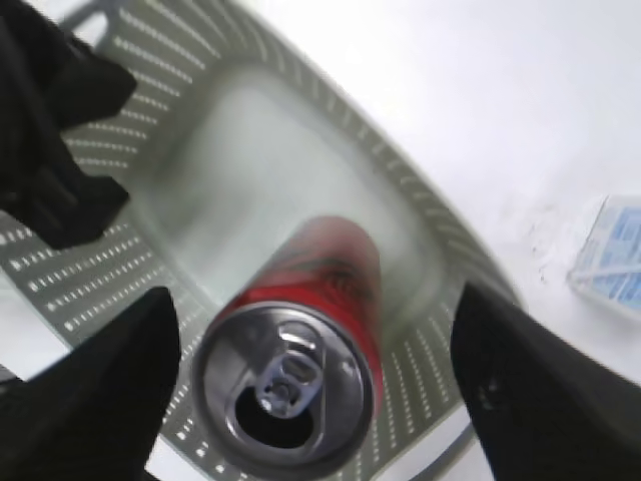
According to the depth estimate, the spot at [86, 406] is 3.0 in from the camera.
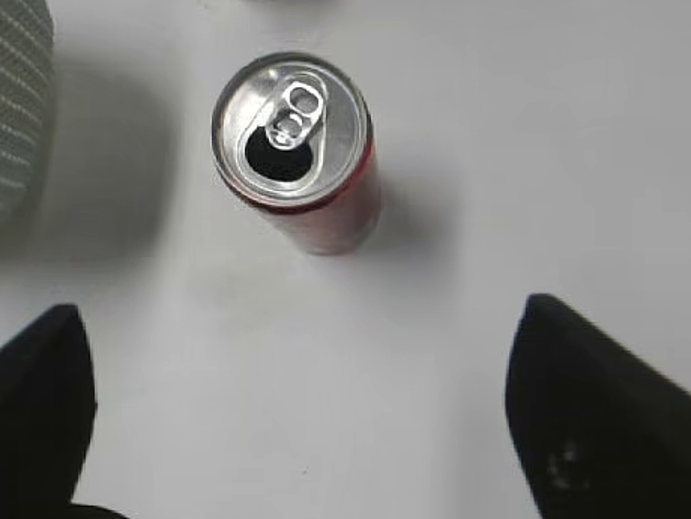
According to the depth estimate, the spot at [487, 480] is 14.2 in from the camera.
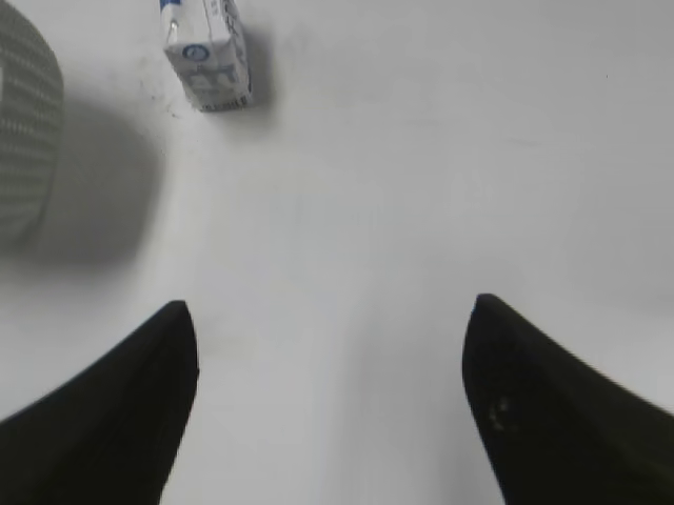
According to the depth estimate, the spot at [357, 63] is 15.5 in from the camera.
